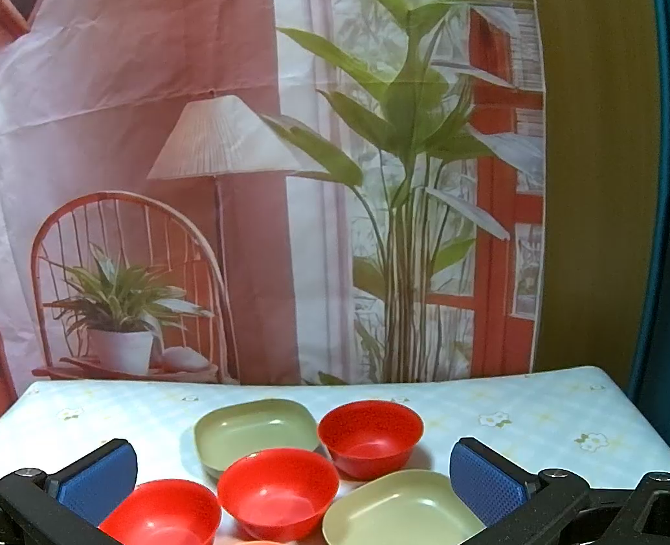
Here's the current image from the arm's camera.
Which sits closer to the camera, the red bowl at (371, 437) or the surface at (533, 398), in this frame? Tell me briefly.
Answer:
I'd say the red bowl at (371, 437).
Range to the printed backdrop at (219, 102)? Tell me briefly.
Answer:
It's about 27.7 inches away.
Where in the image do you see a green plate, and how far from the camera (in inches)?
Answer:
(255, 433), 23.6 inches
